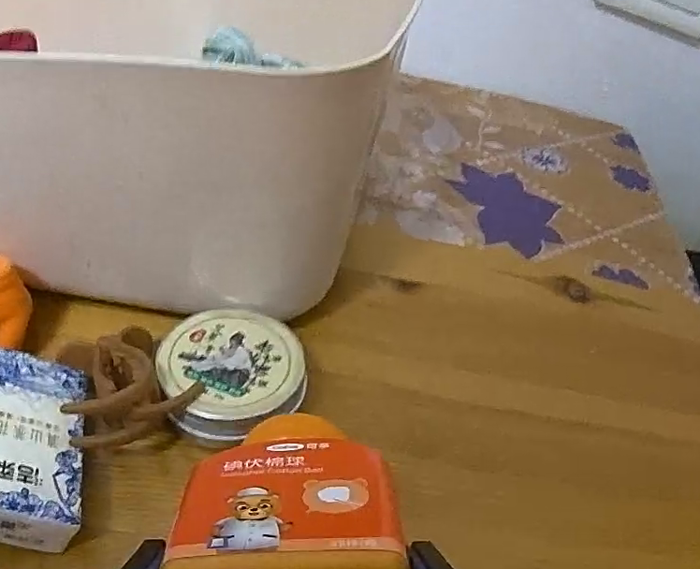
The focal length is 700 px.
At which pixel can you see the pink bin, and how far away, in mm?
[70, 153], 211 mm

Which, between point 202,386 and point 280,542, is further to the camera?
point 202,386

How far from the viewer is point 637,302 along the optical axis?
0.331 m

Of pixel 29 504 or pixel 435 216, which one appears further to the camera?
pixel 435 216

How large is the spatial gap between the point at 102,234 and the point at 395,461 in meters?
0.131

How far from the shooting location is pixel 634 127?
19.38 inches

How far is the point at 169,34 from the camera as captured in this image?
0.382 meters

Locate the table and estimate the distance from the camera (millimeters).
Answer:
(482, 397), 268 millimeters

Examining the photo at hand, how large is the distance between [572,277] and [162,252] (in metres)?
0.201

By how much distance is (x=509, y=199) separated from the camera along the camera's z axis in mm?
380

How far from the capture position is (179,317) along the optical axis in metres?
0.271

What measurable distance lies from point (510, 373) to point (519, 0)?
289 millimetres

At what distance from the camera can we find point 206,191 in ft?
0.720

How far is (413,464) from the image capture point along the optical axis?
0.785 ft

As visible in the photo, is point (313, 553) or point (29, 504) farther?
point (29, 504)

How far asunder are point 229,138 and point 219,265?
0.055m

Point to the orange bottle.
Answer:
(285, 547)

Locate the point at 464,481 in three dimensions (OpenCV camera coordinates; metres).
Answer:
(0.041, 0.068, 0.237)

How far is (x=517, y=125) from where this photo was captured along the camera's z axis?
453 millimetres

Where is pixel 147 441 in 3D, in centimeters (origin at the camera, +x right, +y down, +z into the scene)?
(-7.0, 5.3, 22.8)
